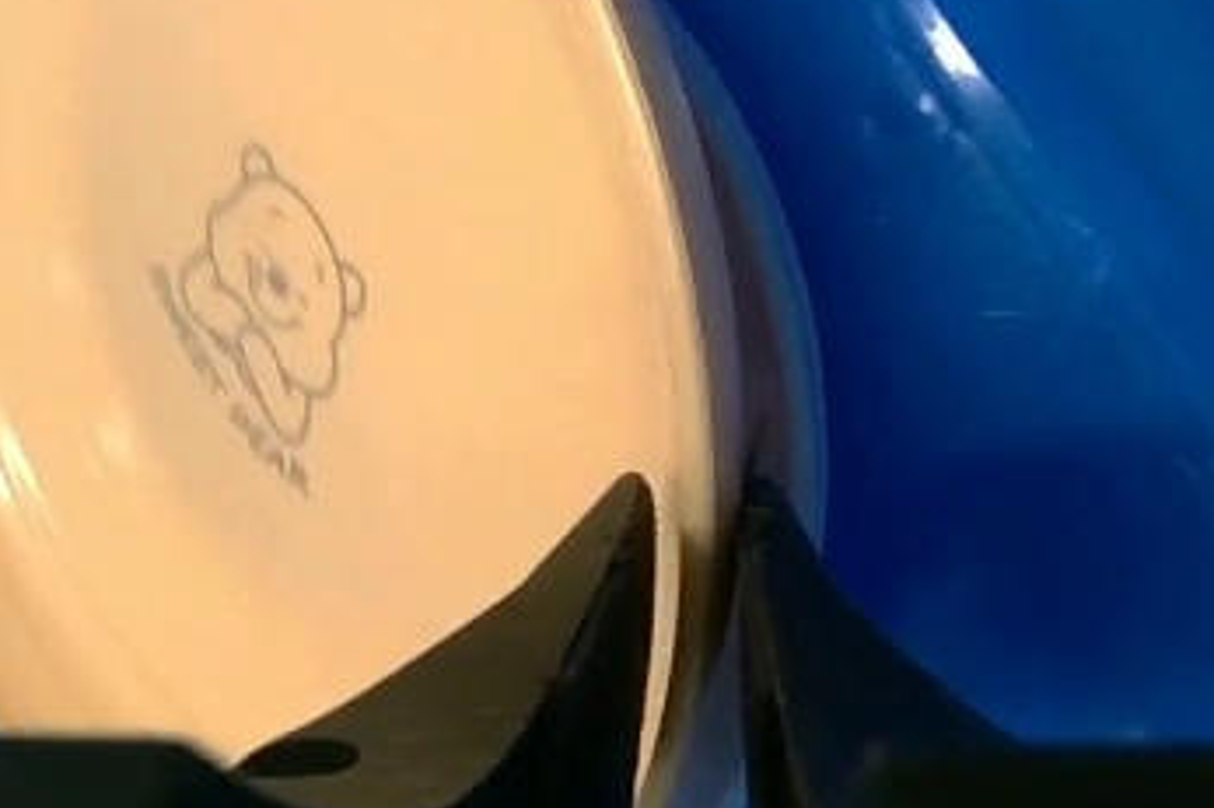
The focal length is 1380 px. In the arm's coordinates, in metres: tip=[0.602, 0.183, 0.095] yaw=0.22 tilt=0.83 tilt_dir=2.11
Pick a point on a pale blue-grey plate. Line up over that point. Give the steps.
Pale blue-grey plate: pixel (792, 417)
Where the gripper would land: (800, 454)
Offset right in the image ~ -0.001 m
Offset up in the image ~ 0.005 m
Image right, in the arm's axes = (cos(yaw), sin(yaw)) = (cos(0.22), sin(0.22)) = (0.976, 0.218)
Image up, in the arm's axes = (-sin(yaw), cos(yaw)) = (-0.218, 0.976)
Move = offset right * image right + offset up * image up = -0.001 * (0.976, 0.218) + 0.005 * (-0.218, 0.976) = (-0.002, 0.005) m
New position = tip + move = (0.602, 0.183) + (-0.002, 0.005) = (0.600, 0.188) m
Length of the move = sqrt((-0.002)**2 + 0.005**2) = 0.005 m
Lined up to begin with (within 0.02 m)? 0.005 < 0.02, so yes
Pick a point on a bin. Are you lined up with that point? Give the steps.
Bin: pixel (1208, 376)
Where the gripper would land: (800, 454)
Offset right in the image ~ 0.052 m
Offset up in the image ~ 0.010 m
Image right, in the arm's axes = (cos(yaw), sin(yaw)) = (cos(0.22), sin(0.22)) = (0.976, 0.218)
Image up, in the arm's axes = (-sin(yaw), cos(yaw)) = (-0.218, 0.976)
Move = offset right * image right + offset up * image up = 0.052 * (0.976, 0.218) + 0.010 * (-0.218, 0.976) = (0.049, 0.021) m
New position = tip + move = (0.602, 0.183) + (0.049, 0.021) = (0.651, 0.204) m
Length of the move = sqrt(0.049**2 + 0.021**2) = 0.053 m
Lined up (within 0.02 m)? 0.053 >= 0.02, so no
